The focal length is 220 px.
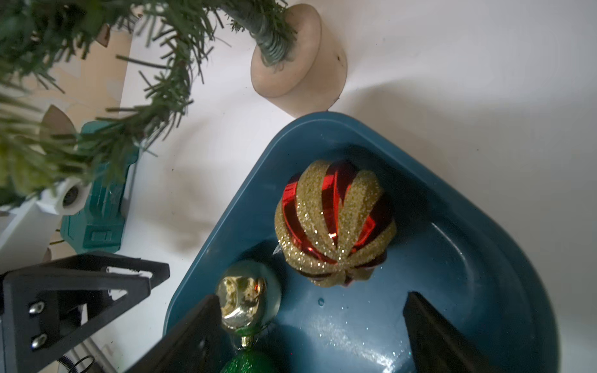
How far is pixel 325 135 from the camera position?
131 mm

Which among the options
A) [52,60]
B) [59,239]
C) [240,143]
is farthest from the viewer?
[59,239]

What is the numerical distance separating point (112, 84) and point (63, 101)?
116mm

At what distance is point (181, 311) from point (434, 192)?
0.219 m

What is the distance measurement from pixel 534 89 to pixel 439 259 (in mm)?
113

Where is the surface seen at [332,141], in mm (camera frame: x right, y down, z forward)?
(22, -27, 135)

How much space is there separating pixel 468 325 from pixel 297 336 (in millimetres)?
131

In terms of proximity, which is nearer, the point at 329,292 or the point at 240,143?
the point at 329,292

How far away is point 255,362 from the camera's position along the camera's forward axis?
183 mm

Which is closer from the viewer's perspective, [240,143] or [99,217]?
[240,143]

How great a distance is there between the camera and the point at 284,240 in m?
0.129

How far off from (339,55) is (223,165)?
0.184m

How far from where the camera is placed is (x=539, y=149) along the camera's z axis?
0.121 meters

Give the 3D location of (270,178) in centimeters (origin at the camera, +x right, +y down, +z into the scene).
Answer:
(-2.0, -0.5, 16.0)

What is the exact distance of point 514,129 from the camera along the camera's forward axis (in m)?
0.128

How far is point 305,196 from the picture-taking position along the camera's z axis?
0.411 feet

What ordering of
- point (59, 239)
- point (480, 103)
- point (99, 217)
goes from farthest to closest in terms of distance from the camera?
point (59, 239), point (99, 217), point (480, 103)

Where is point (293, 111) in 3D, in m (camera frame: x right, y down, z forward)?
(-0.004, -0.065, 0.201)

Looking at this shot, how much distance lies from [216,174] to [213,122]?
73 millimetres

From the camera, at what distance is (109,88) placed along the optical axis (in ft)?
2.036

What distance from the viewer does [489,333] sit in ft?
0.380

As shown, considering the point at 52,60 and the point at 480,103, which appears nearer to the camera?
the point at 52,60

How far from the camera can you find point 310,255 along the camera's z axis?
0.391 ft
